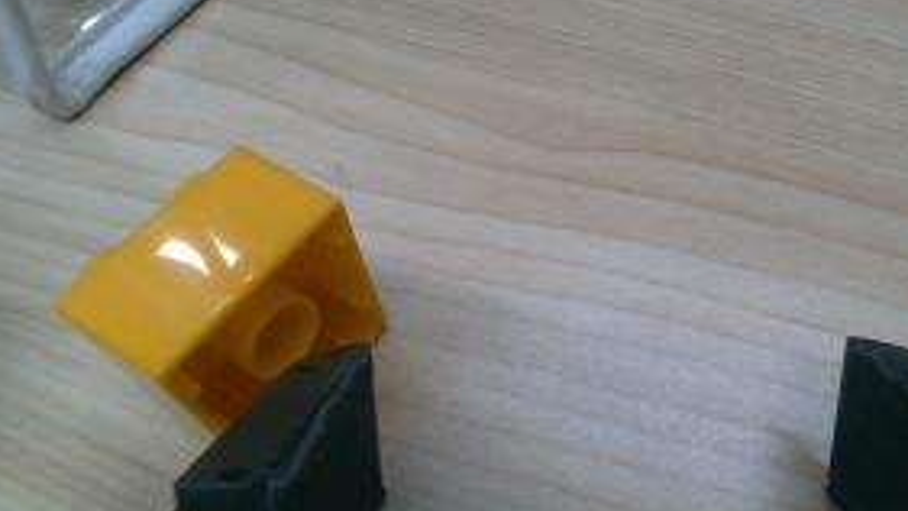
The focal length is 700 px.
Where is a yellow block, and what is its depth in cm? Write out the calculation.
Location: (211, 282)
Edge pixels: (146, 374), (343, 206)
Apparent span = sqrt((343 - 146)**2 + (374 - 206)**2) = 259 px
Physical span ~ 3.1 cm
Distance = focal length * physical span / apparent span = 700 * 3.1 / 259 = 8.4 cm
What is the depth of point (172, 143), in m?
0.139
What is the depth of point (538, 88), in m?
0.148
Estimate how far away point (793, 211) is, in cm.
13.2
